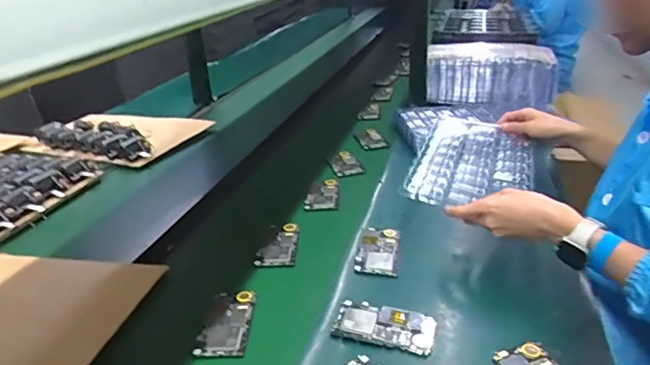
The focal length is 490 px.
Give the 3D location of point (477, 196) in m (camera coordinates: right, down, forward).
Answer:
(0.247, 0.023, 0.799)

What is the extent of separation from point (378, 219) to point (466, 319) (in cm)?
24.9

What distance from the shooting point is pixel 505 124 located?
1021 millimetres

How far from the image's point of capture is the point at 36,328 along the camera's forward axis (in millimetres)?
734

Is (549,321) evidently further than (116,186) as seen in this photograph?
No

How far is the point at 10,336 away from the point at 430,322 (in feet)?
1.972

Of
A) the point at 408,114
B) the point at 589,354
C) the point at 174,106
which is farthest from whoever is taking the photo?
the point at 174,106

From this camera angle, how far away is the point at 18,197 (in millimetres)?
962

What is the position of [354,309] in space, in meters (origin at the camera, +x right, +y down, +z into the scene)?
(0.040, 0.170, 0.663)

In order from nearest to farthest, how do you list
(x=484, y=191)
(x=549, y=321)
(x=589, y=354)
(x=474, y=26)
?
(x=589, y=354), (x=549, y=321), (x=484, y=191), (x=474, y=26)

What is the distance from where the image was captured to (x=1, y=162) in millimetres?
1136

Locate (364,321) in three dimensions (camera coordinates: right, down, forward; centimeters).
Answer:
(5.1, 18.1, 64.2)

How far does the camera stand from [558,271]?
71.4 centimetres

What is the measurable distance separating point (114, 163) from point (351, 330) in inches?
31.46

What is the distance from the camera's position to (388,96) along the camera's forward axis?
1.567m

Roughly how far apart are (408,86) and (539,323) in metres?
0.989

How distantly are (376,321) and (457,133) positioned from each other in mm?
622

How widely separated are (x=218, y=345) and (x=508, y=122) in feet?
2.375

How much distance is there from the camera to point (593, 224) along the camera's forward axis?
626 millimetres

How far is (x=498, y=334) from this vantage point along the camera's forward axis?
0.624 m

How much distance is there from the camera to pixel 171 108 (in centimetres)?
164.7

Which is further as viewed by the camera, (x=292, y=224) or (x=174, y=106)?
(x=174, y=106)

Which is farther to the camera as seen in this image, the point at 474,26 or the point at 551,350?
the point at 474,26
